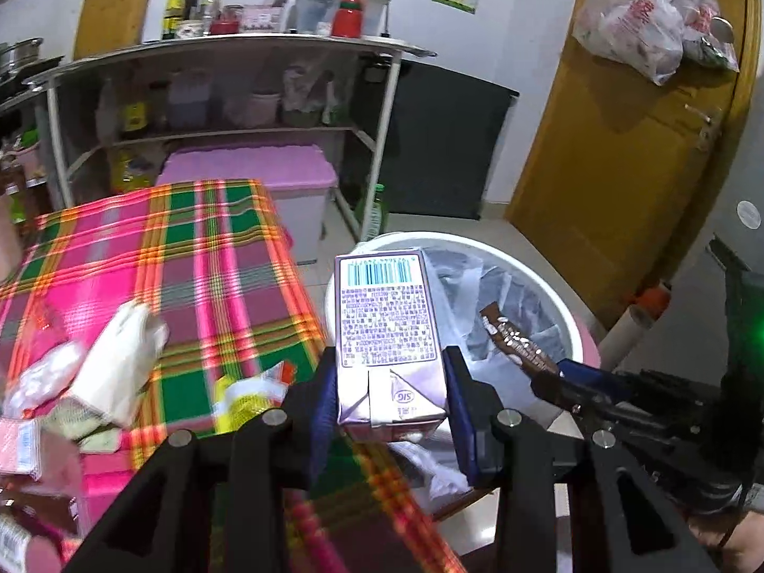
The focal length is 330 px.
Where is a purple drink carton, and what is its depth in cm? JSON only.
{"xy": [387, 326], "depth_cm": 11.1}
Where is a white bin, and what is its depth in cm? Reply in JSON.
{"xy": [566, 315], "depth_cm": 30.0}
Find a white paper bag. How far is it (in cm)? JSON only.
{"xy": [120, 363], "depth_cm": 14.6}
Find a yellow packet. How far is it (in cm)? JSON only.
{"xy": [244, 402], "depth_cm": 15.5}
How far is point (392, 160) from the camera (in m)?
1.293
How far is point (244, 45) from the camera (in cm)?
65.8
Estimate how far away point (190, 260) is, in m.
0.270
